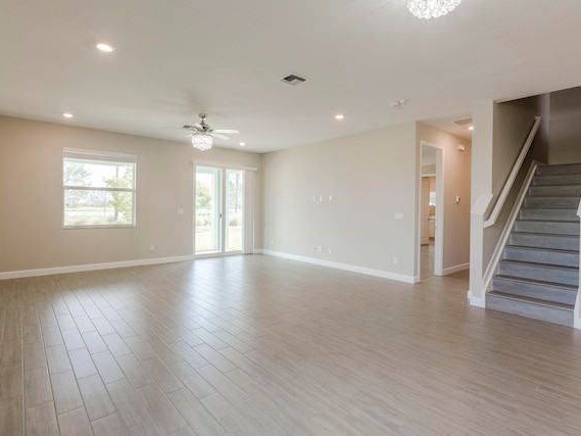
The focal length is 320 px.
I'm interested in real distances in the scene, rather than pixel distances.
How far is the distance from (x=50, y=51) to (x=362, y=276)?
17.7 feet

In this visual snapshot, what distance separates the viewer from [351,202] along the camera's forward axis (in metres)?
6.40

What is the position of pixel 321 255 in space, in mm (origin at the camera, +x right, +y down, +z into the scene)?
(690, 852, 7089)

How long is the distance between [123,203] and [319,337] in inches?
209

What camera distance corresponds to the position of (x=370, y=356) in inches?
108

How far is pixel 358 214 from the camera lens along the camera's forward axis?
20.5 ft

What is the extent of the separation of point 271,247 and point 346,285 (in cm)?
370

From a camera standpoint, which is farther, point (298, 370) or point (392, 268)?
point (392, 268)

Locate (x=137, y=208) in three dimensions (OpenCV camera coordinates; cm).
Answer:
(-326, -19, 670)

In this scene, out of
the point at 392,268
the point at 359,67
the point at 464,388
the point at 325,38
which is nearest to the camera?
the point at 464,388

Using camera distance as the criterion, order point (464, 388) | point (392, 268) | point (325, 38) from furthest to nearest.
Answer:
point (392, 268)
point (325, 38)
point (464, 388)

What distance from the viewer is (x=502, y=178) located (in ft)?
15.0

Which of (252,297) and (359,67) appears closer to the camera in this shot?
(359,67)

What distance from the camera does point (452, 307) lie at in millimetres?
4115

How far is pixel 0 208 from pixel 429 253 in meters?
9.41

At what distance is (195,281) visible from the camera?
213 inches

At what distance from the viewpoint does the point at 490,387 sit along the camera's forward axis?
229 centimetres

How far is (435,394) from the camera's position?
86.1 inches

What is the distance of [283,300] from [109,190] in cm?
446

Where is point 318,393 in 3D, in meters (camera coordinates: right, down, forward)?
(0.19, 1.22, 2.19)

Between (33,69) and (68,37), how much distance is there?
1112 millimetres

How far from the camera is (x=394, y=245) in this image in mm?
5641

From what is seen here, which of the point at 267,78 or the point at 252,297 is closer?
the point at 267,78
